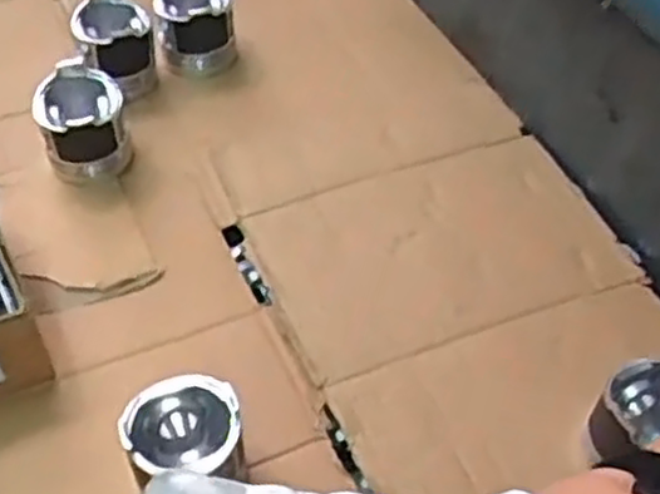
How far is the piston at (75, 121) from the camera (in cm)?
90.4
